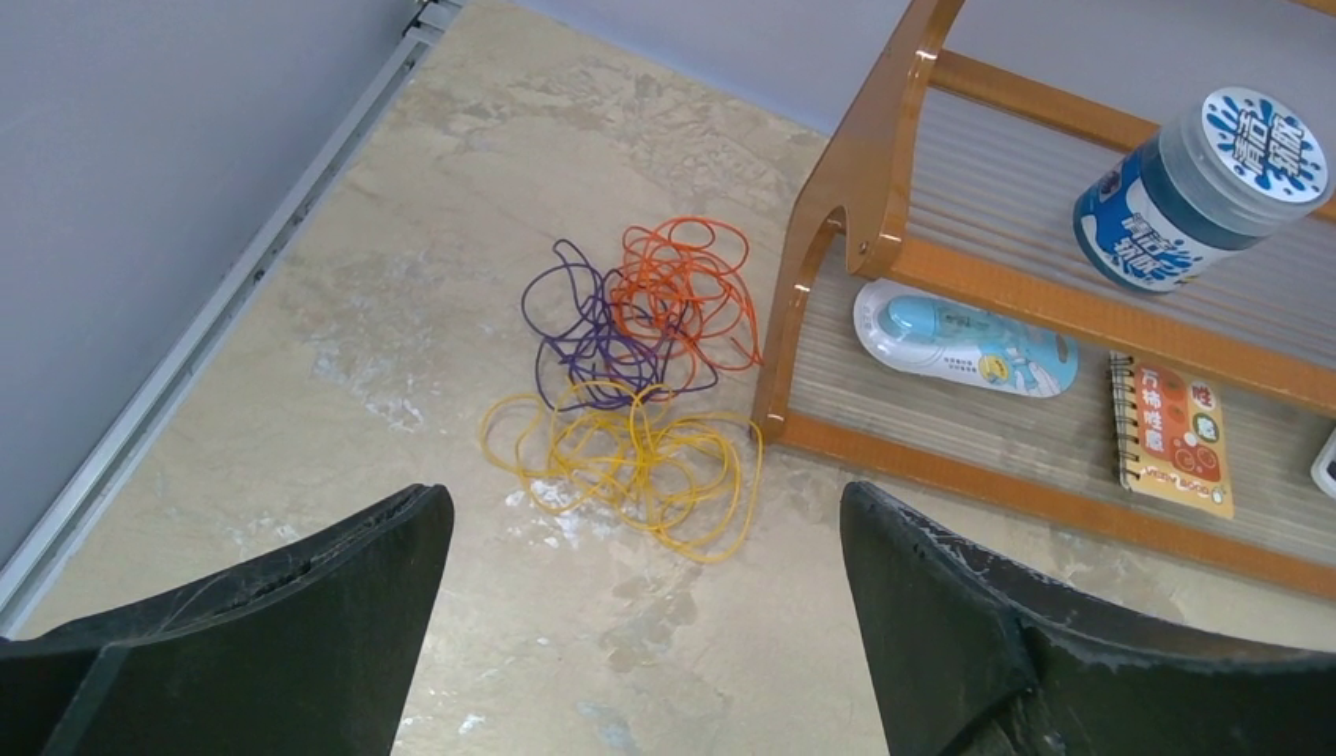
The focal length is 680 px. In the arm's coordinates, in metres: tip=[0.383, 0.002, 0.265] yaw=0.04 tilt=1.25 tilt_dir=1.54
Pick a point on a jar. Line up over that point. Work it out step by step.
Jar: at (1221, 180)
Where the gripper would land: (576, 609)
Error right in the image ≈ 0.233 m
Error up in the image ≈ 0.144 m
Image right, in the arm's axes = (cos(yaw), sin(yaw)) = (cos(0.04), sin(0.04)) = (0.999, 0.040)
Image up, in the arm's axes = (-sin(yaw), cos(yaw)) = (-0.040, 0.999)
Move = error right × image right + error up × image up = 0.233 × (0.999, 0.040) + 0.144 × (-0.040, 0.999) = (0.227, 0.153) m
New position = tip + move = (0.383, 0.002) + (0.227, 0.153) = (0.610, 0.155) m
Length of the move = √(0.227² + 0.153²) = 0.274 m
Lined up to begin with (within 0.02 m)? 0.274 ≥ 0.02, so no
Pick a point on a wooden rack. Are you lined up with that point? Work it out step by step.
Wooden rack: at (961, 237)
Where the gripper would land: (576, 609)
Error right in the image ≈ 0.162 m
Error up in the image ≈ 0.155 m
Image right, in the arm's axes = (cos(yaw), sin(yaw)) = (cos(0.04), sin(0.04)) = (0.999, 0.040)
Image up, in the arm's axes = (-sin(yaw), cos(yaw)) = (-0.040, 0.999)
Move = error right × image right + error up × image up = 0.162 × (0.999, 0.040) + 0.155 × (-0.040, 0.999) = (0.156, 0.161) m
New position = tip + move = (0.383, 0.002) + (0.156, 0.161) = (0.539, 0.163) m
Length of the move = √(0.156² + 0.161²) = 0.224 m
Lined up (within 0.02 m)? 0.224 ≥ 0.02, so no
